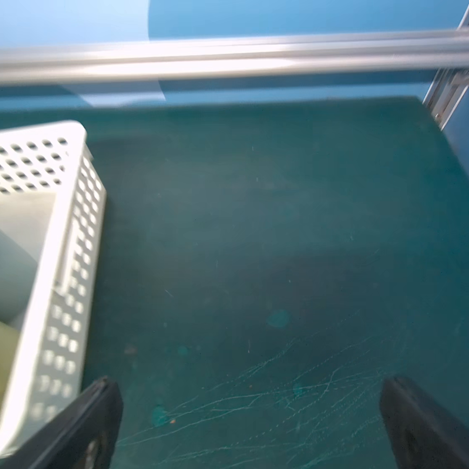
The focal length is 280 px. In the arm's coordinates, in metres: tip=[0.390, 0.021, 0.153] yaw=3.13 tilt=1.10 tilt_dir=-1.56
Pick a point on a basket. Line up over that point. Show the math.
Basket: at (25, 174)
Going straight down, the gripper lands at: (252, 438)
Offset right in the picture ≈ -0.243 m
Offset up in the picture ≈ 0.215 m
Picture right, in the arm's axes = (cos(yaw), sin(yaw)) = (cos(3.13), sin(3.13)) = (-1.000, 0.012)
Picture up, in the arm's axes = (-sin(yaw), cos(yaw)) = (-0.012, -1.000)
Move = offset right · picture right + offset up · picture up = -0.243 · (-1.000, 0.012) + 0.215 · (-0.012, -1.000) = (0.240, -0.218) m
Target = tip + move = (0.390, 0.021) + (0.240, -0.218) = (0.630, -0.197) m
Length of the move = √(0.240² + (-0.218)²) = 0.324 m
Lined up before moving (within 0.02 m)? 0.324 ≥ 0.02, so no
